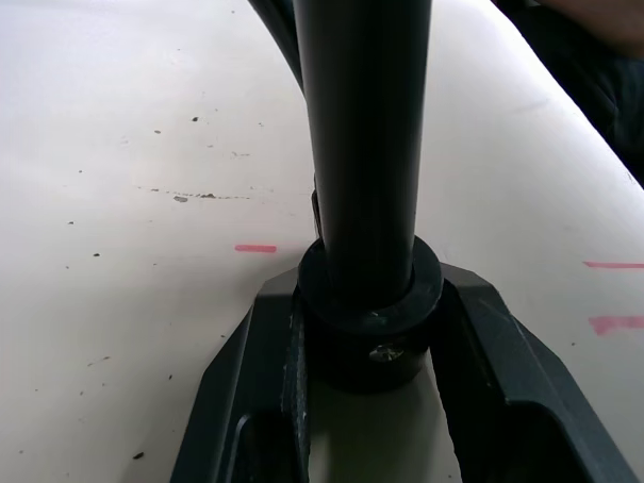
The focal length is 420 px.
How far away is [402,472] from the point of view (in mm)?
80

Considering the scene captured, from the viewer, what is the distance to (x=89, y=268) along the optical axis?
10.9 cm

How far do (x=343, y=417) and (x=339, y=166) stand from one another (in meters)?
0.055

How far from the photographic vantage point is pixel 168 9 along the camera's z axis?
0.771 feet

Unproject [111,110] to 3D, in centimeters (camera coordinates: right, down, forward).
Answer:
(-8.4, -5.2, 16.1)

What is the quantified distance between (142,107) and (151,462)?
0.442 feet

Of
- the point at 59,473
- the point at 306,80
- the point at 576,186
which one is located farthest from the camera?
the point at 576,186

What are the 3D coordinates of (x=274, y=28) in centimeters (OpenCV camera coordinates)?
(-0.8, -3.7, 7.0)

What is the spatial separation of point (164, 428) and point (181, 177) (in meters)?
0.081

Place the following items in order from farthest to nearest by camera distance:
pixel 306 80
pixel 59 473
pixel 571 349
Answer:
pixel 571 349
pixel 59 473
pixel 306 80

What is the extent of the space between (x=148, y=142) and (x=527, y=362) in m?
0.139

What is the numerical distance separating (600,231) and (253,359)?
0.126 m

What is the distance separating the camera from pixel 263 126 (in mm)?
161

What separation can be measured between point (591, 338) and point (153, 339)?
108 mm

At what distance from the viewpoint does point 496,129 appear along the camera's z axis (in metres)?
0.174

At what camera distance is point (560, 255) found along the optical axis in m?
0.123

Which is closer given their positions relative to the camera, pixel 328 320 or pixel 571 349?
pixel 328 320

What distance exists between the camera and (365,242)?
64mm

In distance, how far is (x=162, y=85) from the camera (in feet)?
0.582

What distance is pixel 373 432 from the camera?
0.085 metres

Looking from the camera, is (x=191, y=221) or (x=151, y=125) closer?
(x=191, y=221)

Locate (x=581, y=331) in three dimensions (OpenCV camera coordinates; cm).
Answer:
(6.7, 2.3, 10.5)
